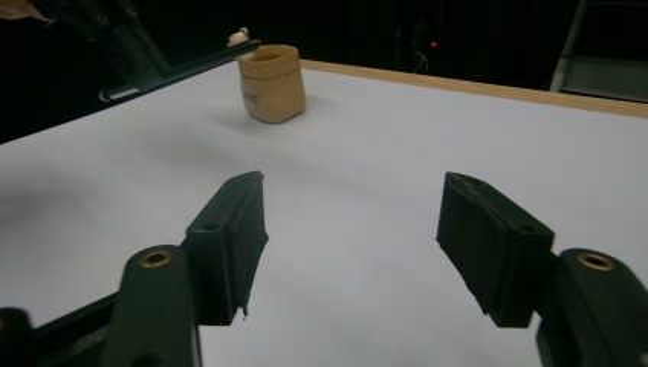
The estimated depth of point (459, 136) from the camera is 34 centimetres.
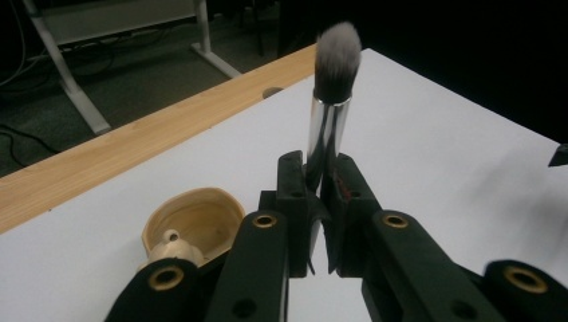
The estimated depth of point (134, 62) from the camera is 168 centimetres.
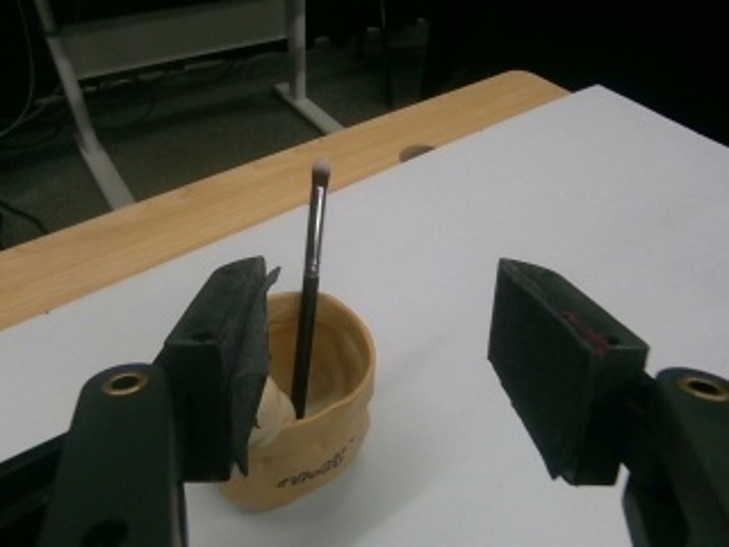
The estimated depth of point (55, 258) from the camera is 36 centimetres.
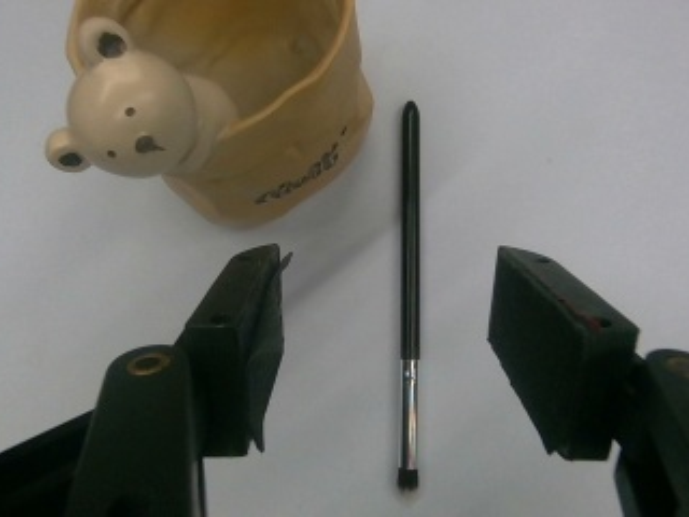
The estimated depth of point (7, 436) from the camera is 19 centimetres.
